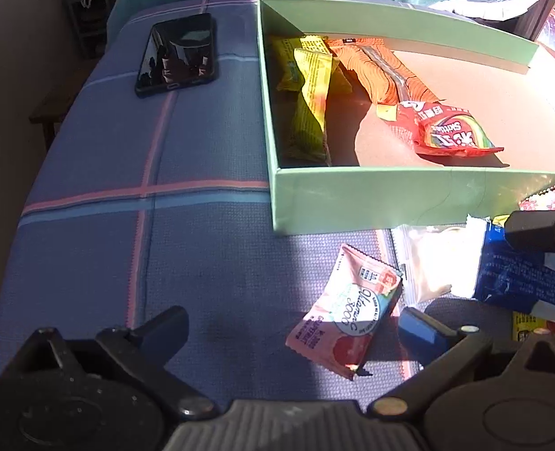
> What's the range from the camera to the blue plaid cloth seen at (x=109, y=233)? No need to be exact. Say it as you would aloud.
twenty centimetres
> camera to the yellow packet seen at (x=310, y=90) distance pls
No need to be exact. Say it as you would aloud.
twenty-two centimetres
> Tell me how far into the scene the blue packet seen at (x=524, y=277) sits, measured from the camera. No need to be exact. Say it as you would aloud.
fifteen centimetres
> Judging by depth only, is the spot at (x=78, y=311) nearer to the viewer than the black phone seen at (x=179, y=54)? (yes/no)
yes
> Straight-line distance, the blue plaid cloth seen at (x=109, y=233) to the pale green box seen at (x=377, y=201)? No need to be exact. Say it as you would aloud.
seventeen centimetres
